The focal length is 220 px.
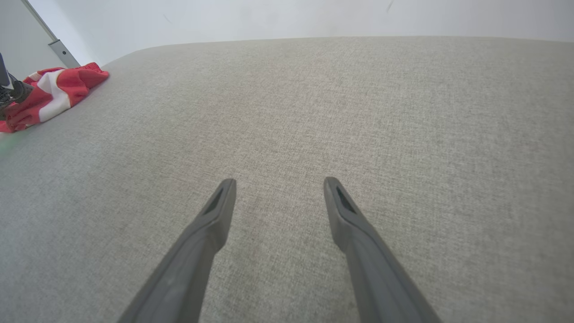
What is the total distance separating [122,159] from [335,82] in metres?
0.189

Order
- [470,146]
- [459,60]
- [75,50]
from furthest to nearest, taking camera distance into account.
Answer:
[75,50], [459,60], [470,146]

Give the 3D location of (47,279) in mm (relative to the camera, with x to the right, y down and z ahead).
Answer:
(-154, 65, 132)

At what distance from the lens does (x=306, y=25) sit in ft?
1.506

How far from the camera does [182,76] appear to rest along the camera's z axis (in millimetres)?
259

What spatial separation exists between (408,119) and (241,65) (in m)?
0.191

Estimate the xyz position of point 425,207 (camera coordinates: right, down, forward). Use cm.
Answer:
(6.6, 1.4, 10.5)

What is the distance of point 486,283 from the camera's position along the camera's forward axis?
8.3 centimetres

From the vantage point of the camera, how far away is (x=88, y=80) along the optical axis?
306 millimetres

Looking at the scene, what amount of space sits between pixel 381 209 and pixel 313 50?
8.31 inches

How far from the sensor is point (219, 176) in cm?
14.4

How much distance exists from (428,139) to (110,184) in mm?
222

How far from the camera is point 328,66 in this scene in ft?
0.693

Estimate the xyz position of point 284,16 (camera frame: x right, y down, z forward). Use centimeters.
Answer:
(-0.7, -34.4, 46.4)

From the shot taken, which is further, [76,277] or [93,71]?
[93,71]

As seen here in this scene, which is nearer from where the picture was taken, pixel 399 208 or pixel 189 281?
pixel 189 281

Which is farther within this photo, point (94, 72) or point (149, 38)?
point (149, 38)

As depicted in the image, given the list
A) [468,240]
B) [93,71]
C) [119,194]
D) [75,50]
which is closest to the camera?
[468,240]

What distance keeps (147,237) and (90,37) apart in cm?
107.8

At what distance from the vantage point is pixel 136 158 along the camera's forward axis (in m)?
0.176

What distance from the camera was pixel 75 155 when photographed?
202mm

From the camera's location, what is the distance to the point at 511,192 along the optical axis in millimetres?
100

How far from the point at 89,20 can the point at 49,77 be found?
725mm
